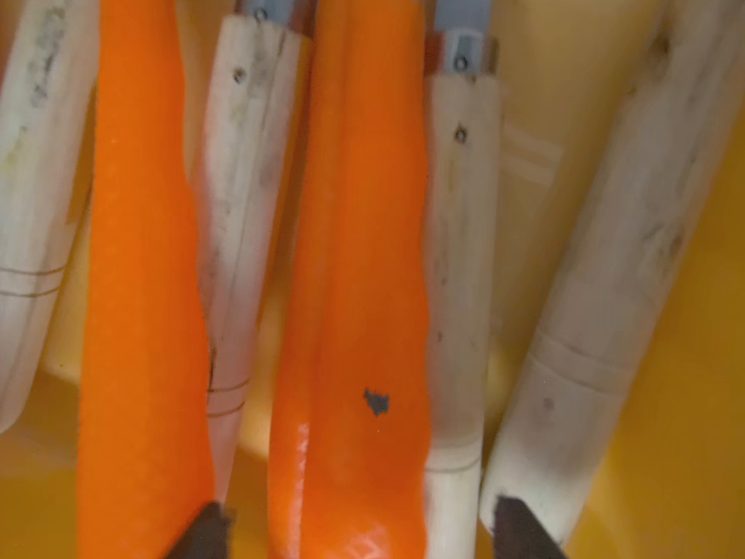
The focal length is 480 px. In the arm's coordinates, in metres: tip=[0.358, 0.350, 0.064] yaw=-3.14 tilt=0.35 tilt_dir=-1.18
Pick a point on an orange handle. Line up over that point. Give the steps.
Orange handle: at (360, 286)
Going straight down, the gripper lands at: (336, 506)
Error right in the picture ≈ 0.004 m
Error up in the picture ≈ 0.042 m
Picture right, in the arm's axes = (cos(yaw), sin(yaw)) = (cos(-3.14), sin(-3.14)) = (-1.000, -0.002)
Picture up, in the arm's axes = (-sin(yaw), cos(yaw)) = (0.002, -1.000)
Move = error right × picture right + error up × picture up = 0.004 × (-1.000, -0.002) + 0.042 × (0.002, -1.000) = (-0.004, -0.042) m
Goal = tip + move = (0.358, 0.350) + (-0.004, -0.042) = (0.354, 0.308) m
Length of the move = √((-0.004)² + (-0.042)²) = 0.042 m
Lined up before the move (within 0.02 m)? 0.042 ≥ 0.02, so no
